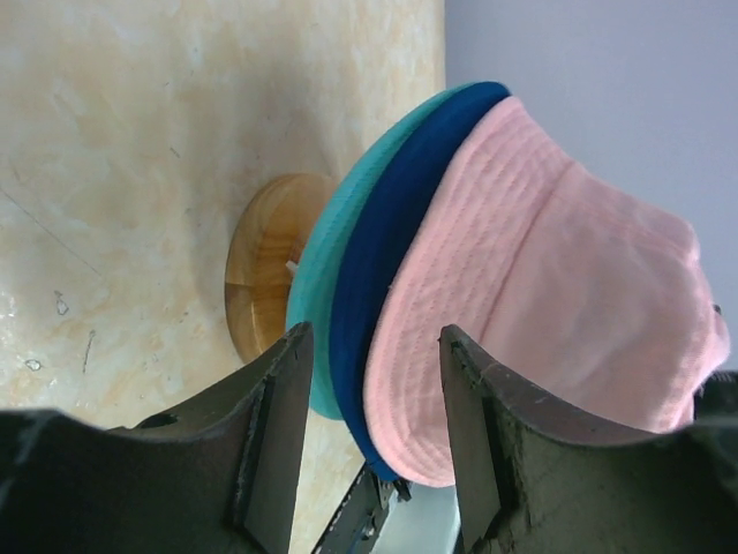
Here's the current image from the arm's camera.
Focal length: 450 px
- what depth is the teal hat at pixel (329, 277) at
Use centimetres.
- 20.8 centimetres
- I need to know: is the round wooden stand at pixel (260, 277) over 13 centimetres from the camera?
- Yes
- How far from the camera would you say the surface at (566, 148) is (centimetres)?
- 66.9 centimetres
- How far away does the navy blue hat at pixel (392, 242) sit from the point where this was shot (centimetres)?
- 20.4 centimetres
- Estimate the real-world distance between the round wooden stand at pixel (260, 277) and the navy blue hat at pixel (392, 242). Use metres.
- 0.101 metres
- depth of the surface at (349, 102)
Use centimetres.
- 39.0 centimetres
